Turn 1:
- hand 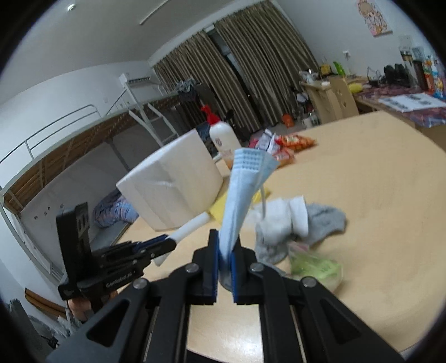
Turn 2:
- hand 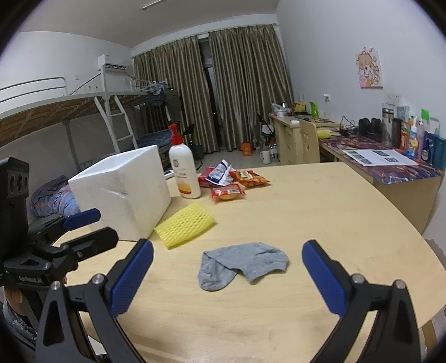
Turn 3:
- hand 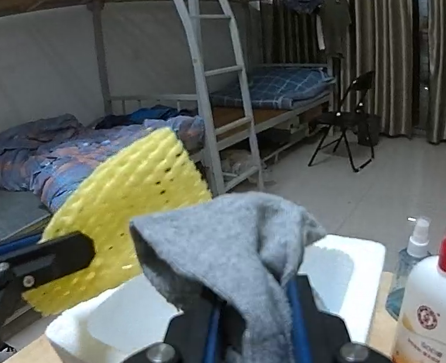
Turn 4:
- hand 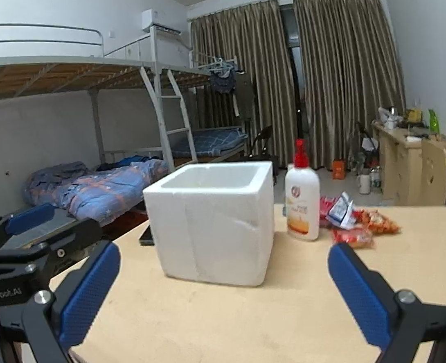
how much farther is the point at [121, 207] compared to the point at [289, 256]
Roughly 3.4 feet
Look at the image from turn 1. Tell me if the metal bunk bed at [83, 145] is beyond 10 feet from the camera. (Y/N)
N
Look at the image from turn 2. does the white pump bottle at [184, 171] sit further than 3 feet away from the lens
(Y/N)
N
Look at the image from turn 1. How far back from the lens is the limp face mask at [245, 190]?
Roughly 0.3 feet
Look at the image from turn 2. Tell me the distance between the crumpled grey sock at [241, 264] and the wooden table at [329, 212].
Roughly 0.7 feet
